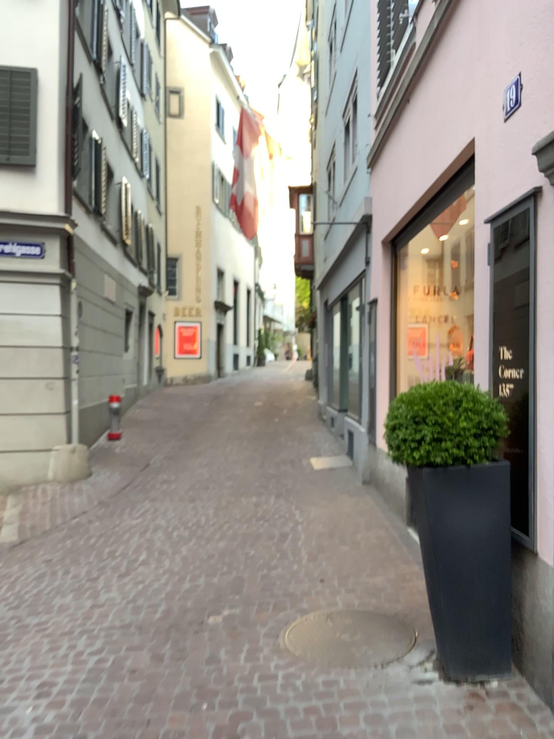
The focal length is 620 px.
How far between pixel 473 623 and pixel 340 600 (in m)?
1.25

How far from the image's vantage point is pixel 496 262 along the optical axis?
3006mm

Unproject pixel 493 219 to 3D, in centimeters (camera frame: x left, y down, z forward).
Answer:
(-107, -70, 306)

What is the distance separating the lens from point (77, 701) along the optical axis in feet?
9.30

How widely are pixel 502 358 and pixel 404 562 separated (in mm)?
2137

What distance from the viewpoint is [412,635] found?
3.35 meters

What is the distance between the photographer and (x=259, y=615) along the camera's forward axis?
370 centimetres

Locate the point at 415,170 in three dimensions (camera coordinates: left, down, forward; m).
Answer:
(-1.07, -1.47, 4.75)

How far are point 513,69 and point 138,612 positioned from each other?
367 centimetres

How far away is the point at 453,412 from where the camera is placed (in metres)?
2.78

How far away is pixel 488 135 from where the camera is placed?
10.6 ft

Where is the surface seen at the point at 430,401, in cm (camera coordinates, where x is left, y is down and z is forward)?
(-71, 18, 286)

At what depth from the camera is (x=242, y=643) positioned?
10.9ft

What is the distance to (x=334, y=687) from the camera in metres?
2.83

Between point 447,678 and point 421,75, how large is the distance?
407 cm

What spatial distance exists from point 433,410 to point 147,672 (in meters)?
1.91

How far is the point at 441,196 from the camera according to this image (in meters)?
4.32
